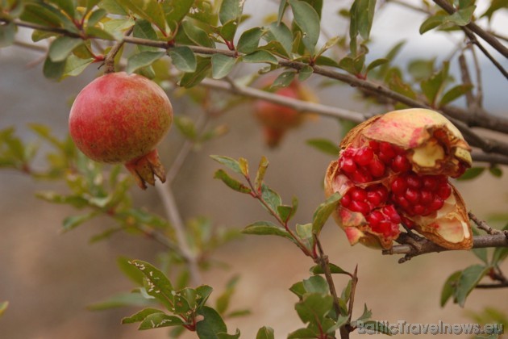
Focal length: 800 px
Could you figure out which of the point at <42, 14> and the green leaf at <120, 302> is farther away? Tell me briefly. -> I'd go with the green leaf at <120, 302>.
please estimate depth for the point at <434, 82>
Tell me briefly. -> Close to 474 millimetres.
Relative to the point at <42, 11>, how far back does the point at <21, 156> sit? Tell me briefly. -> 321 millimetres behind.
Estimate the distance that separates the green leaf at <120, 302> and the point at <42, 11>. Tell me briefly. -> 284 millimetres
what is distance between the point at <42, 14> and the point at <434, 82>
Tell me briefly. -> Looks like 233 millimetres.
